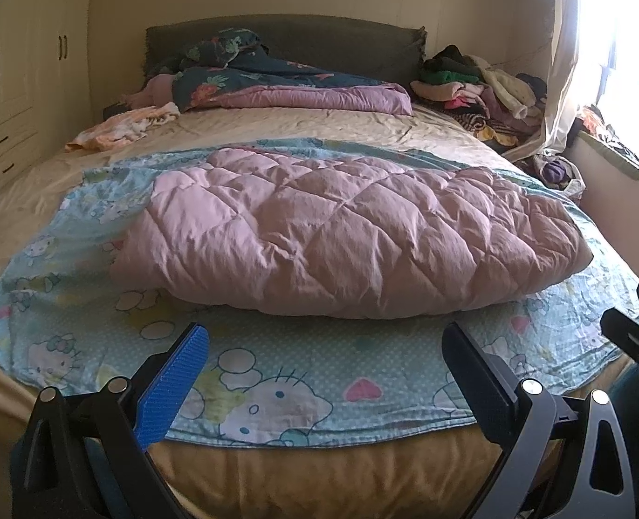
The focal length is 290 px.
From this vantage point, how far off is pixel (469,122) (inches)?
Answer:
58.7 in
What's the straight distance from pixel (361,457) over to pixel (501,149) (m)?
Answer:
2.027 m
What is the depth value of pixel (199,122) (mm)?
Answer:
988 mm
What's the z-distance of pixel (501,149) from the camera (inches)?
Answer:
61.2 in
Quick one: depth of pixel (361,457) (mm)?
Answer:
185 mm
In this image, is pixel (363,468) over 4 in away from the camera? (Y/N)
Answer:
Y
